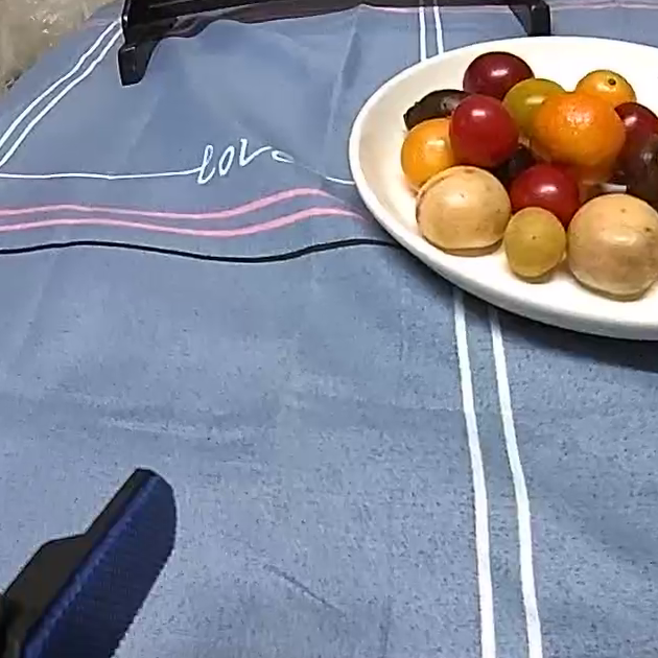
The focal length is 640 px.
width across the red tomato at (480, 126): 3.0 centimetres
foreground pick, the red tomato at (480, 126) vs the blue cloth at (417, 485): The blue cloth
